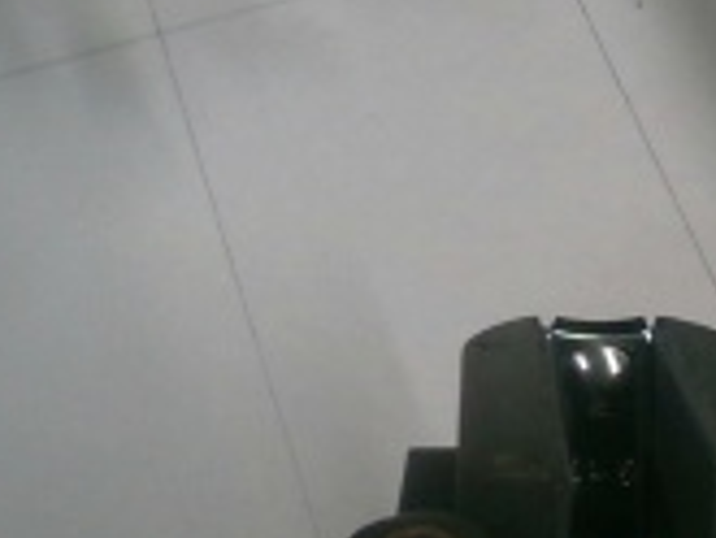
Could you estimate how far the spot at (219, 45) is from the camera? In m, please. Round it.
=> The spot at (219, 45) sits about 0.22 m away.
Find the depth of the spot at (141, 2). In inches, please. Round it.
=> I'd say 9 in.
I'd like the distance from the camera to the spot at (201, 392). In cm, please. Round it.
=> 19 cm or so.
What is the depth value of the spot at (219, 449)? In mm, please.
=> 185 mm from the camera.
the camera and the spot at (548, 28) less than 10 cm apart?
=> no
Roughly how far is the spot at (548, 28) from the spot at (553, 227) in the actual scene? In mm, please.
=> About 50 mm, straight-line.
